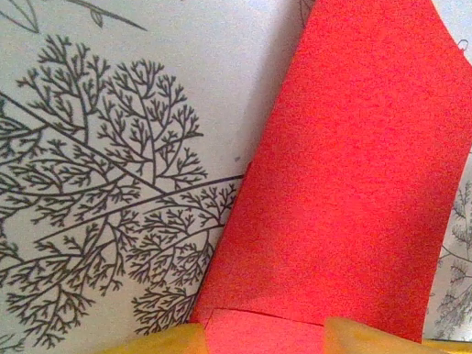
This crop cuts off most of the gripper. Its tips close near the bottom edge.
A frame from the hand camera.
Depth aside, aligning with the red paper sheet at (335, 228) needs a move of 2cm right and 2cm up.
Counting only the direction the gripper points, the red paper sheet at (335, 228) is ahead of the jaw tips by 3cm.
